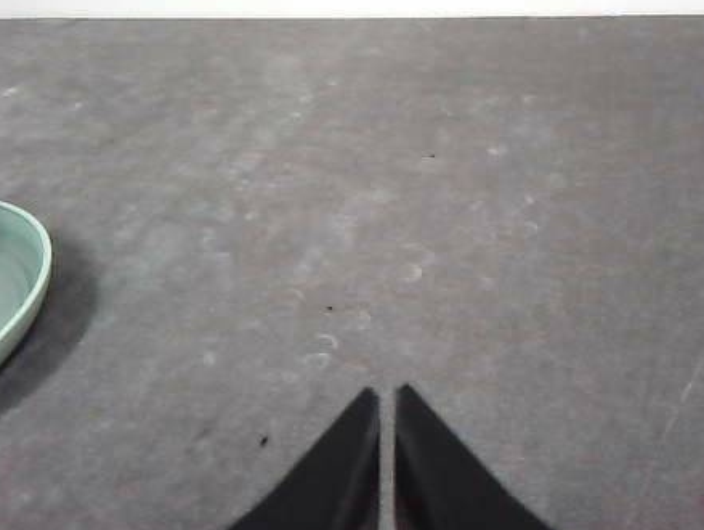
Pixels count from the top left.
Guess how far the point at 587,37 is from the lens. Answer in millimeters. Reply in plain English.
In camera coordinates, the point at 587,37 has a depth of 611mm.
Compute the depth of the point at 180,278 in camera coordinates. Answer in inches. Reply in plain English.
The point at 180,278 has a depth from the camera of 14.4in.
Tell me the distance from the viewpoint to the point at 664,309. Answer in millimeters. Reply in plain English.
From the lens, the point at 664,309 is about 315mm away.
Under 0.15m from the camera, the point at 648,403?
no
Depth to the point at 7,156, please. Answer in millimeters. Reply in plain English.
The point at 7,156 sits 510mm from the camera.
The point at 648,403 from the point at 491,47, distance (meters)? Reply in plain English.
Taking depth into account, the point at 648,403 and the point at 491,47 are 0.416m apart.
